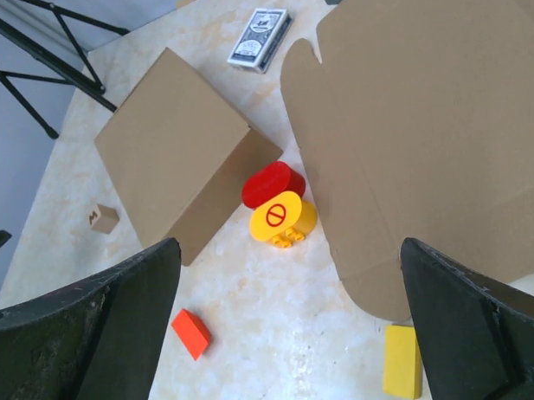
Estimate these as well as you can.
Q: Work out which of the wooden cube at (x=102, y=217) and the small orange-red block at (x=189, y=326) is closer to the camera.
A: small orange-red block
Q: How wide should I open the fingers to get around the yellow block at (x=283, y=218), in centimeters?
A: 6.4
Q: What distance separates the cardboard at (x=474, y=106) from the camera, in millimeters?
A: 330
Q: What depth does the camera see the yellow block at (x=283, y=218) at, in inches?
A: 14.2
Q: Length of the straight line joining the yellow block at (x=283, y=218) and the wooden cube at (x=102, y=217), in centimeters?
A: 32.8
